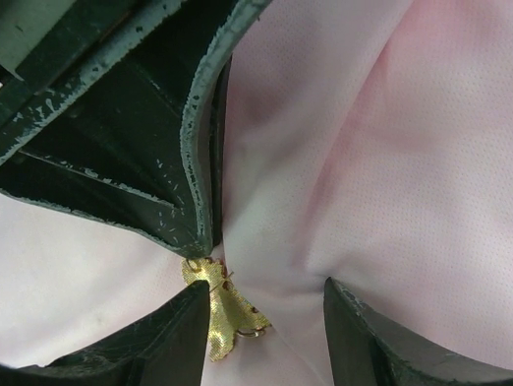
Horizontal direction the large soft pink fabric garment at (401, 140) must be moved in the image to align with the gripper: left.
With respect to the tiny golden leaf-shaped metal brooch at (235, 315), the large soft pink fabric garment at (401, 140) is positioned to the right in the frame.
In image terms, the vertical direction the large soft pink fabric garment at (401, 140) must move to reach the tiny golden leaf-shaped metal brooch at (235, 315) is down.
